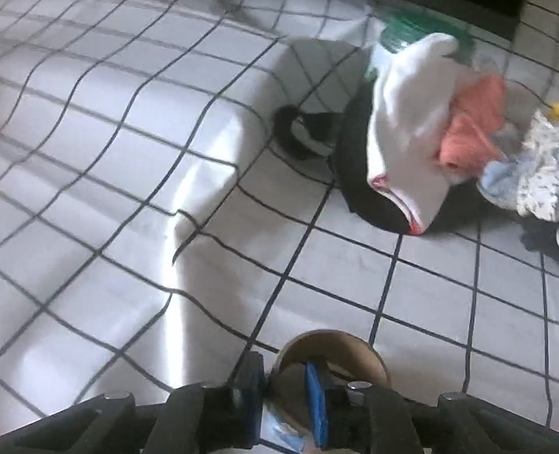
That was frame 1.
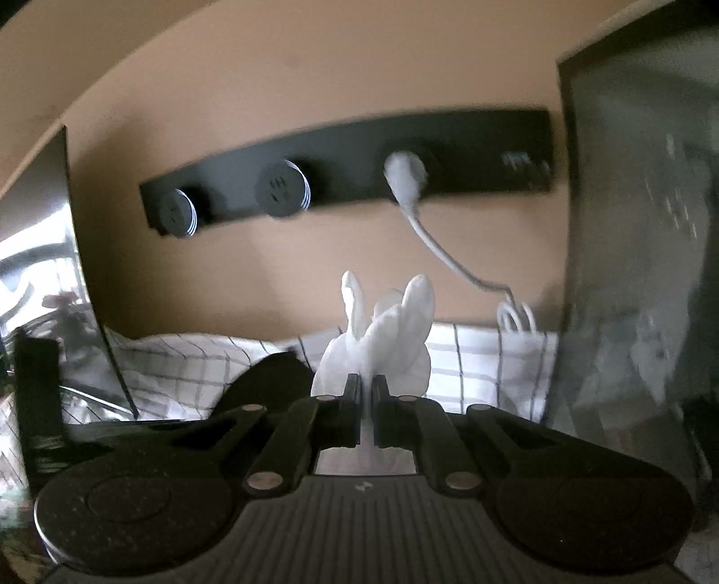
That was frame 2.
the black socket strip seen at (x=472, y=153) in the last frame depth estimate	24 cm.
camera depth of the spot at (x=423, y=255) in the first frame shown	23 cm.
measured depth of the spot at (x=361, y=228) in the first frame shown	23 cm.
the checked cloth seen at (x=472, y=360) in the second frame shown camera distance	31 cm.
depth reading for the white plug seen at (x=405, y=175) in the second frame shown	23 cm.
